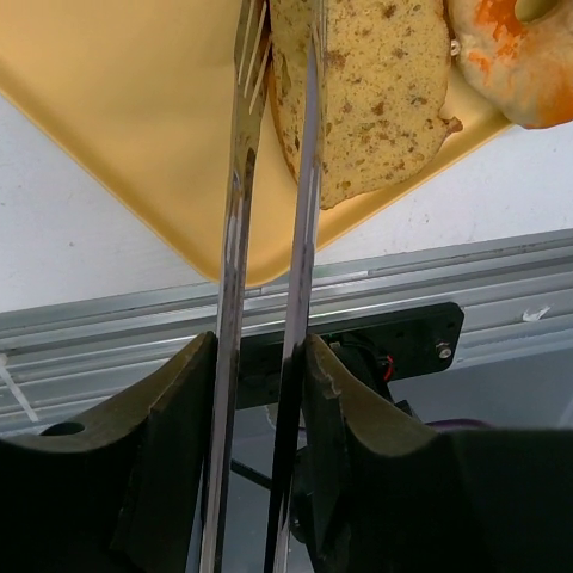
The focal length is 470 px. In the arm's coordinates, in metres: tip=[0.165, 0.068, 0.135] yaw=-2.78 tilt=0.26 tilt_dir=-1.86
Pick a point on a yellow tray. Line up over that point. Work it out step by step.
Yellow tray: pixel (111, 96)
Going straight down, the gripper lands at: (229, 178)
Gap right in the picture ≈ -0.050 m
Gap up in the picture ≈ 0.045 m
Picture right, in the arm's axes = (cos(yaw), sin(yaw)) = (cos(-2.78), sin(-2.78)) = (-0.935, -0.354)
Picture up, in the arm's axes = (-sin(yaw), cos(yaw)) = (0.354, -0.935)
Move = gap right × picture right + gap up × picture up = -0.050 × (-0.935, -0.354) + 0.045 × (0.354, -0.935) = (0.063, -0.024) m
Goal = tip + move = (0.165, 0.068) + (0.063, -0.024) = (0.228, 0.044) m
Length of the move = √(0.063² + (-0.024)²) = 0.067 m
Lined up before the move (within 0.02 m)? 0.067 ≥ 0.02, so no
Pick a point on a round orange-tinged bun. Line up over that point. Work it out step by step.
Round orange-tinged bun: pixel (547, 55)
Going straight down, the gripper lands at: (229, 178)
Gap right in the picture ≈ 0.140 m
Gap up in the picture ≈ 0.062 m
Picture right, in the arm's axes = (cos(yaw), sin(yaw)) = (cos(-2.78), sin(-2.78)) = (-0.935, -0.354)
Picture up, in the arm's axes = (-sin(yaw), cos(yaw)) = (0.354, -0.935)
Move = gap right × picture right + gap up × picture up = 0.140 × (-0.935, -0.354) + 0.062 × (0.354, -0.935) = (-0.109, -0.108) m
Goal = tip + move = (0.165, 0.068) + (-0.109, -0.108) = (0.056, -0.040) m
Length of the move = √((-0.109)² + (-0.108)²) = 0.153 m
Lined up before the move (within 0.02 m)? 0.153 ≥ 0.02, so no
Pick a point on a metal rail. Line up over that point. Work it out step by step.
Metal rail: pixel (75, 346)
Going straight down, the gripper lands at: (229, 178)
Gap right in the picture ≈ -0.110 m
Gap up in the picture ≈ -0.118 m
Picture right, in the arm's axes = (cos(yaw), sin(yaw)) = (cos(-2.78), sin(-2.78)) = (-0.935, -0.354)
Picture up, in the arm's axes = (-sin(yaw), cos(yaw)) = (0.354, -0.935)
Move = gap right × picture right + gap up × picture up = -0.110 × (-0.935, -0.354) + (-0.118) × (0.354, -0.935) = (0.061, 0.149) m
Goal = tip + move = (0.165, 0.068) + (0.061, 0.149) = (0.226, 0.217) m
Length of the move = √(0.061² + 0.149²) = 0.161 m
Lined up before the move (within 0.02 m)? 0.161 ≥ 0.02, so no
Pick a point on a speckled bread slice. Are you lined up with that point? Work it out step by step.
Speckled bread slice: pixel (381, 96)
Going straight down, the gripper lands at: (229, 178)
Gap right in the picture ≈ 0.068 m
Gap up in the picture ≈ 0.045 m
Picture right, in the arm's axes = (cos(yaw), sin(yaw)) = (cos(-2.78), sin(-2.78)) = (-0.935, -0.354)
Picture up, in the arm's axes = (-sin(yaw), cos(yaw)) = (0.354, -0.935)
Move = gap right × picture right + gap up × picture up = 0.068 × (-0.935, -0.354) + 0.045 × (0.354, -0.935) = (-0.048, -0.066) m
Goal = tip + move = (0.165, 0.068) + (-0.048, -0.066) = (0.117, 0.002) m
Length of the move = √((-0.048)² + (-0.066)²) = 0.082 m
Lined up (within 0.02 m)? 0.082 ≥ 0.02, so no
